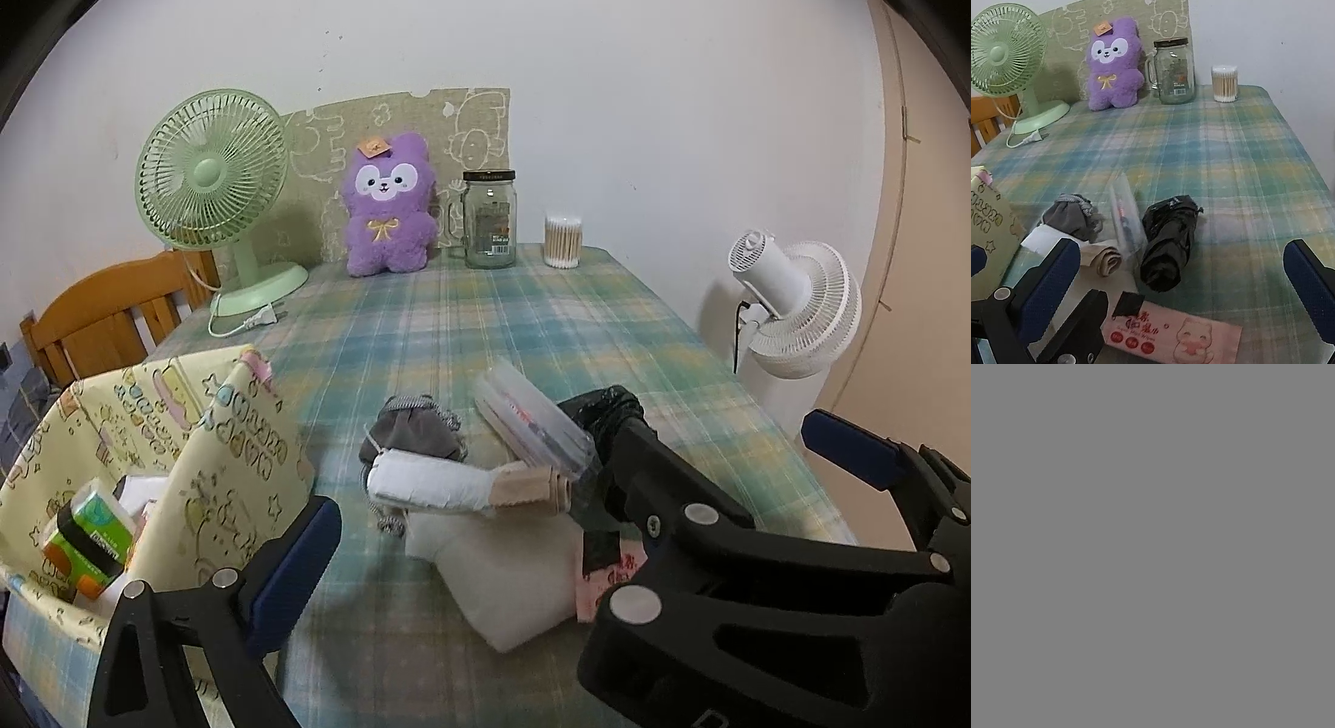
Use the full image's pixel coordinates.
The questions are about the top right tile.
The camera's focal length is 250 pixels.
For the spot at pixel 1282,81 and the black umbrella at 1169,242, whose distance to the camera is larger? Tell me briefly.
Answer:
The spot at pixel 1282,81, I'd say.
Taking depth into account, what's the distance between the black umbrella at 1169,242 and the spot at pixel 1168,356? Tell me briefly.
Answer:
roughly 3.1 inches
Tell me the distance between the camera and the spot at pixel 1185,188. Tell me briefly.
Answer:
Estimated at 11.2 inches.
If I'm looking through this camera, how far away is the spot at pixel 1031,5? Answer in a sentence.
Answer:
That's 19.5 inches.
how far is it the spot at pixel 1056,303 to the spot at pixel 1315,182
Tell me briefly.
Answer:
11.4 inches or so.
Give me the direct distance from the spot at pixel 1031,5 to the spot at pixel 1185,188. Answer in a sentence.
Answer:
I get 26.2 inches.
